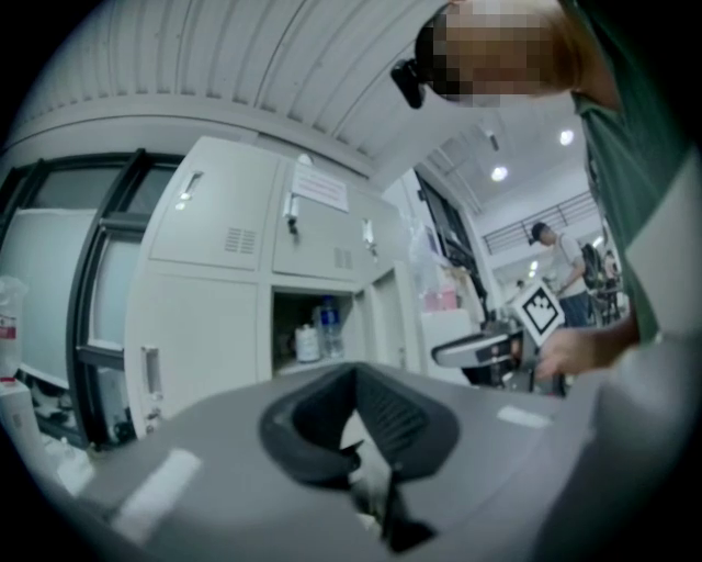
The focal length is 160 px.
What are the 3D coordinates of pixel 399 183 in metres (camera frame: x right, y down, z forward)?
(0.634, -1.333, 2.010)

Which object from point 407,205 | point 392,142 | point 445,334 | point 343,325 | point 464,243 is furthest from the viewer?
point 464,243

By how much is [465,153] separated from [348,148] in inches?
169.22

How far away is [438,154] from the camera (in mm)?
3327

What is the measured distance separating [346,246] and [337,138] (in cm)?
145.4

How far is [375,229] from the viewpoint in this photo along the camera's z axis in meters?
0.64

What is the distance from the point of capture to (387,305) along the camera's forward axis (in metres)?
0.34

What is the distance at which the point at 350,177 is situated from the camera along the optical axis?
4.619 feet

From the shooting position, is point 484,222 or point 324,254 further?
point 484,222

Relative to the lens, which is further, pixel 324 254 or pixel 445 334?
pixel 445 334

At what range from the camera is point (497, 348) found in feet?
0.56

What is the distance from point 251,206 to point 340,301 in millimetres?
401

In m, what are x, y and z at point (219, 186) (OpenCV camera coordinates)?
(-0.352, -0.255, 0.333)

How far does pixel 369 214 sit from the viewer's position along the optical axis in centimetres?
64.5

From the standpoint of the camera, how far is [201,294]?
0.880 feet

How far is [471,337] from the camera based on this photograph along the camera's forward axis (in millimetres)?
234

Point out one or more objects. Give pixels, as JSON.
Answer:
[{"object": "person", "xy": [569, 263]}]

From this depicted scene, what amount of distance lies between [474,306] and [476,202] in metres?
5.79
